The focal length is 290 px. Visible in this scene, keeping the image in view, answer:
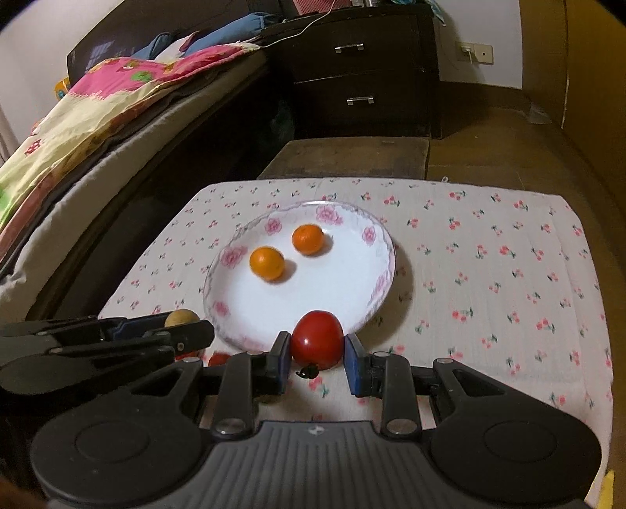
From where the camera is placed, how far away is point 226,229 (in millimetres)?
394

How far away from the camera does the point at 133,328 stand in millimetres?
169

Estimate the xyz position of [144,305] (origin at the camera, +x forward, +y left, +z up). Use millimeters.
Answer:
(332, 222, -43)

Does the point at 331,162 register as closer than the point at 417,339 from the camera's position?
No

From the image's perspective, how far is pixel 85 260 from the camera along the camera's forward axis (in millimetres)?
350

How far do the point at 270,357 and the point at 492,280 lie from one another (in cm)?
23.0

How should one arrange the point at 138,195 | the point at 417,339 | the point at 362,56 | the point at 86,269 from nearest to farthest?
the point at 417,339, the point at 86,269, the point at 138,195, the point at 362,56

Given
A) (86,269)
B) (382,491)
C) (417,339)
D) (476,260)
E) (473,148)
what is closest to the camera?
(382,491)

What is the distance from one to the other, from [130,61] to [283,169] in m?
0.786

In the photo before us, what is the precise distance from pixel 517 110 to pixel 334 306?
56.79 inches

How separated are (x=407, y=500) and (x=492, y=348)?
0.701ft

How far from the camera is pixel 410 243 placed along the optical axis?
297mm

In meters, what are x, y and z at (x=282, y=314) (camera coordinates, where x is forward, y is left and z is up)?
(0.274, 0.031, -0.039)

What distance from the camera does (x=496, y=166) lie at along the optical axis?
2.524 feet

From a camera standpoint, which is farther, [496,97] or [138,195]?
[496,97]

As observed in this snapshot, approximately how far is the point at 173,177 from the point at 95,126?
0.207m

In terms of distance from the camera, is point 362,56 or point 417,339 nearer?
point 417,339

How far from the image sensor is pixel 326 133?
101.7 centimetres

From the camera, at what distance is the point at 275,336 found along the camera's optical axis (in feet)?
0.846

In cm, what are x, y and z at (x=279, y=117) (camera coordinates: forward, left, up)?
(92.8, 12.6, 54.9)

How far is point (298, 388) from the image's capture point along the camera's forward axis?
0.229 m

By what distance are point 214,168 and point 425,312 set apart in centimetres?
60.9

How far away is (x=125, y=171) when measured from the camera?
0.412 m
